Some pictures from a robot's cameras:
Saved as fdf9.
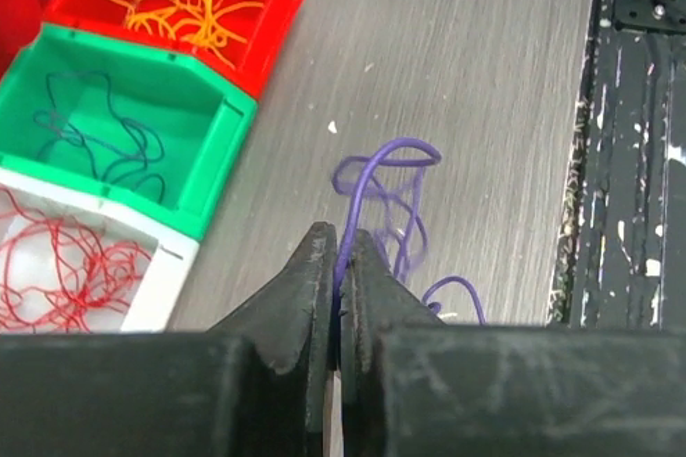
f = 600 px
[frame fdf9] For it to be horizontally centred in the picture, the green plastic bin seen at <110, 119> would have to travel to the right.
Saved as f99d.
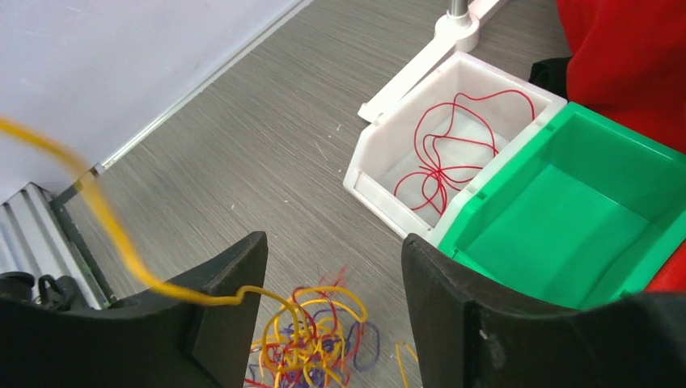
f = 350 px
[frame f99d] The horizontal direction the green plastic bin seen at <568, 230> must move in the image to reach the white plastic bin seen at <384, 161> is left.
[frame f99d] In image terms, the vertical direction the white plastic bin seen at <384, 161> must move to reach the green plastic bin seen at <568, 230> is down.
